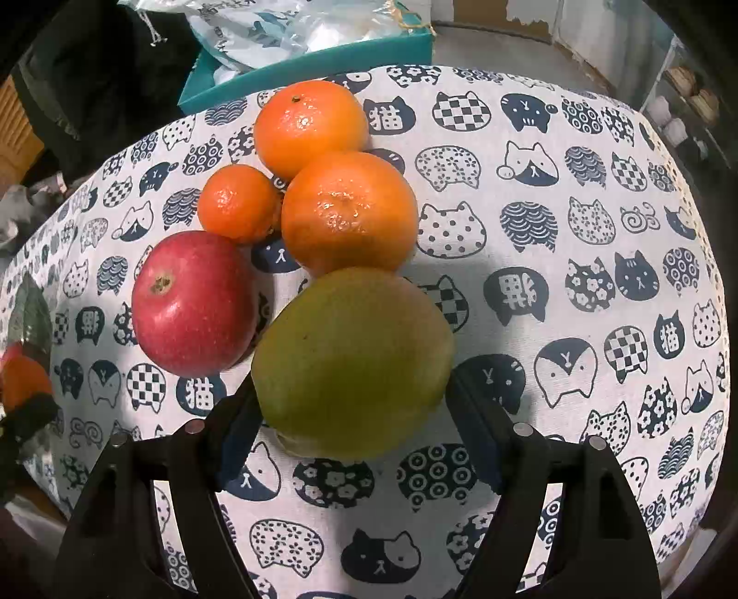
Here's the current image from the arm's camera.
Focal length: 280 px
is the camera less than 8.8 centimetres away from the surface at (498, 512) yep
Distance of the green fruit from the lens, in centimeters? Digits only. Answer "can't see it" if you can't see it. 7.9
